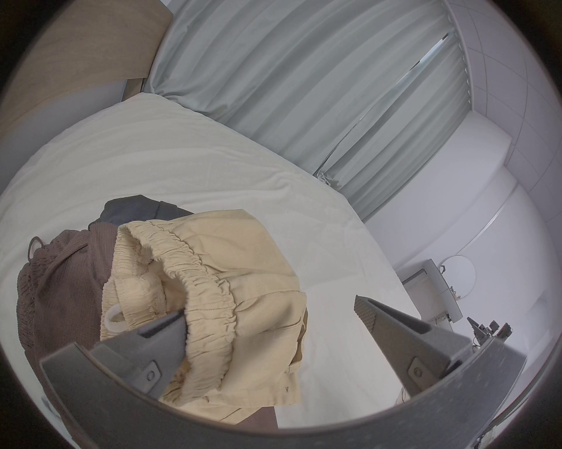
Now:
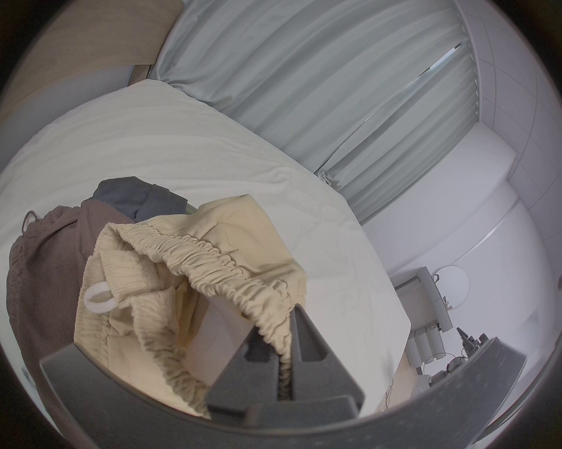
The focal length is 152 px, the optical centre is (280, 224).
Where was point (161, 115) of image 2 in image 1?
[159, 129]
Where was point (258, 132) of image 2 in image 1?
[255, 139]
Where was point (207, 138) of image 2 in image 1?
[207, 149]
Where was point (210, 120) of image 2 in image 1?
[208, 130]
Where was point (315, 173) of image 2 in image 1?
[314, 174]
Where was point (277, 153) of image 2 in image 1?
[276, 158]
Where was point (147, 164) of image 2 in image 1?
[151, 180]
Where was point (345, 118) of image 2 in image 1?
[340, 118]
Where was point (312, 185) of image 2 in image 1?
[313, 187]
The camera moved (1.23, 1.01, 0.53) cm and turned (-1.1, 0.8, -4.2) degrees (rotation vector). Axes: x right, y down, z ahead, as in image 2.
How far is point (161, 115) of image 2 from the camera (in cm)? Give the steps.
Match in image 1: (159, 129)
Lens distortion: too large to triangulate
Depth by eye ≈ 36.2 cm
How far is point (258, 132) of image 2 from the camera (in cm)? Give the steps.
Match in image 1: (255, 139)
Lens distortion: too large to triangulate
Depth by eye ≈ 96.8 cm
